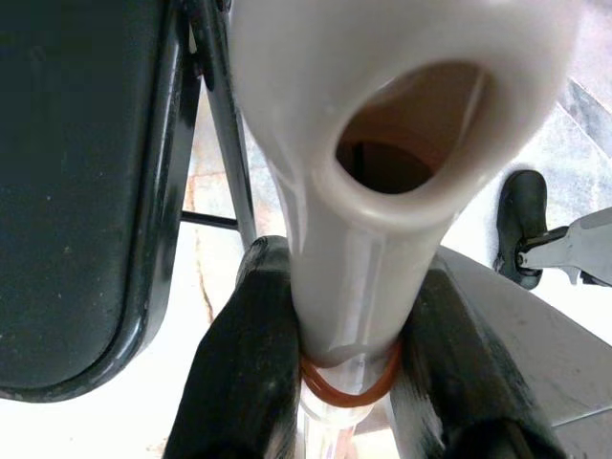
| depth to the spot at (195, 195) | 59.9 cm |
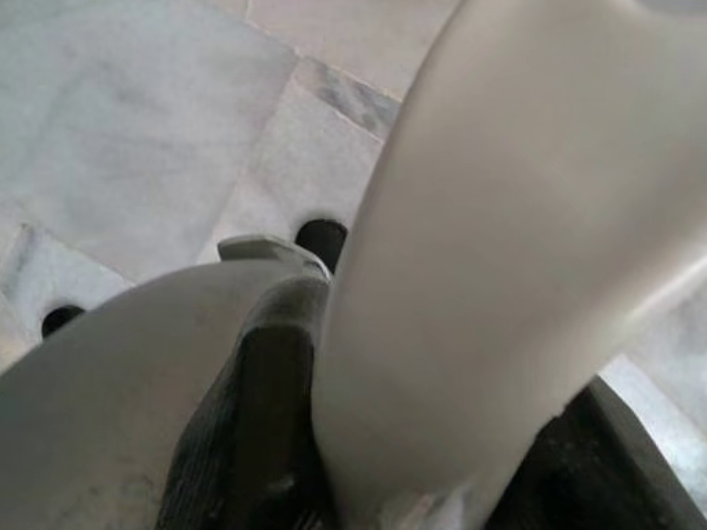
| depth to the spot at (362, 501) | 6.1 cm |
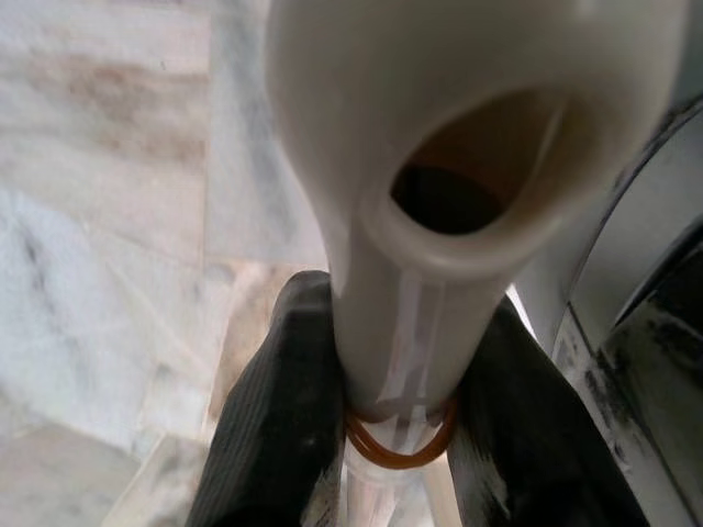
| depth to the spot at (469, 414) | 6.4 cm |
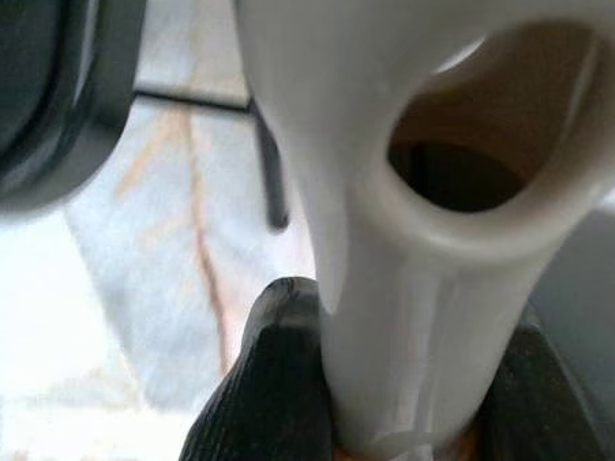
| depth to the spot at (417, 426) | 6.4 cm |
